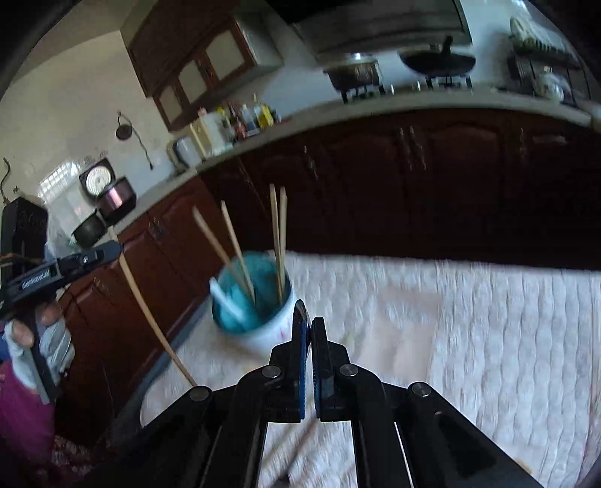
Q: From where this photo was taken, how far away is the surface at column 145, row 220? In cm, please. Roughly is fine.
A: 102 cm
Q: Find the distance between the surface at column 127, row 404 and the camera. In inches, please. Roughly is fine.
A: 35 in
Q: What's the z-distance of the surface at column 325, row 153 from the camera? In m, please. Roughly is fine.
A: 0.83 m
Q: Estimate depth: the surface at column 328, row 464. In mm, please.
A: 191 mm
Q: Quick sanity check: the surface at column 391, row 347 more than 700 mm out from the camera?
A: Nope
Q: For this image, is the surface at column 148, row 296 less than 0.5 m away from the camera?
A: Nope
